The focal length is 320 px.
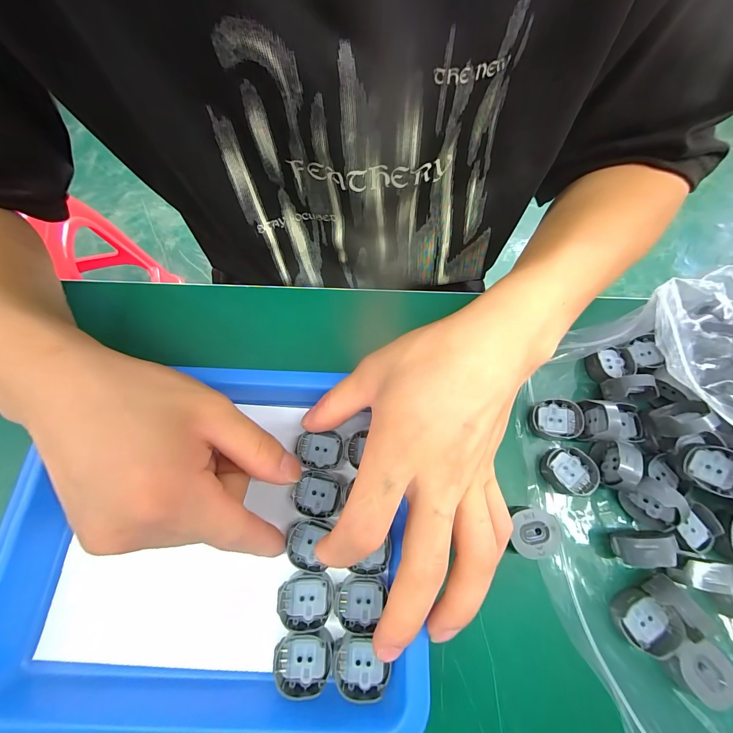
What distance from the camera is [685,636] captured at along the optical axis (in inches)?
6.37

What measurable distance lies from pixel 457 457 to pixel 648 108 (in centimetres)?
23.0

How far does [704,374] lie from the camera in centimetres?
16.1

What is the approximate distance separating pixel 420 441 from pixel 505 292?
0.288ft

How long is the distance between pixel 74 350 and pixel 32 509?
99 mm

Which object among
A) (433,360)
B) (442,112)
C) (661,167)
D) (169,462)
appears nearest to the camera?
(169,462)

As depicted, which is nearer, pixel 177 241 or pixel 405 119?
pixel 405 119

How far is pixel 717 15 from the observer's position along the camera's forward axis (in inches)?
6.23

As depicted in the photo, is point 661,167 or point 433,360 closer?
point 433,360

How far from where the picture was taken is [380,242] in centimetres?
26.0

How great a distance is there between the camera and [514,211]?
0.760ft

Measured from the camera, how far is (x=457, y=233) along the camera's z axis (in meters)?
0.249

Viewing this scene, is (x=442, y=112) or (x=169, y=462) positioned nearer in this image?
(x=169, y=462)

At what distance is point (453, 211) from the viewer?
240 millimetres

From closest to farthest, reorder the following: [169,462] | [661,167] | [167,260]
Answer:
[169,462], [661,167], [167,260]

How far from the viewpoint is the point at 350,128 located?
180 mm

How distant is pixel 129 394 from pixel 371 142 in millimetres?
186

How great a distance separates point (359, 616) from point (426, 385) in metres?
0.129

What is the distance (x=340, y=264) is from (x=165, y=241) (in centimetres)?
114.1

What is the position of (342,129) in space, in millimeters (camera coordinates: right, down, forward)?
(-13, -132, 179)

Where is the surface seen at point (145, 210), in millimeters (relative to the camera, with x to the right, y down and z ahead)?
(-802, -567, 1163)

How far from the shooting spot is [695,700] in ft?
0.532

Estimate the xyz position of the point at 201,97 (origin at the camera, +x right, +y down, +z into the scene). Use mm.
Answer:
(-88, -143, 170)
